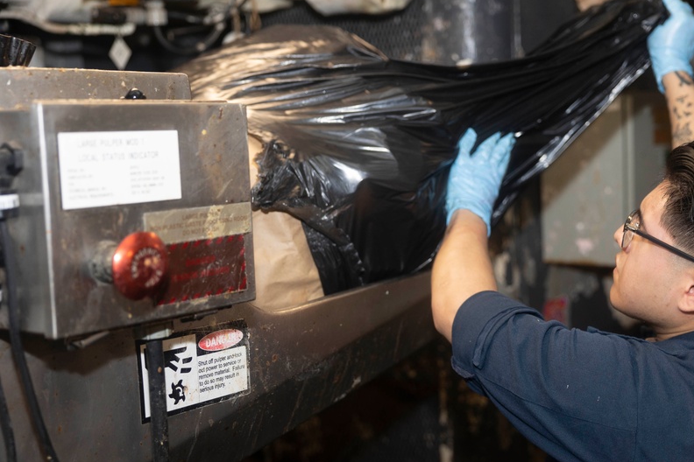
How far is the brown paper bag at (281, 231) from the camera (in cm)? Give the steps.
Edge pixels: (258, 140), (263, 310)
True size ≈ 23.4 cm
Size in pixels = sqrt((263 - 258)^2 + (310 - 140)^2) = 170 px
Focal length ≈ 740 px
Distance from the camera = focal length * true size / size in pixels = 740 * 23.4 / 170 = 101.9 cm
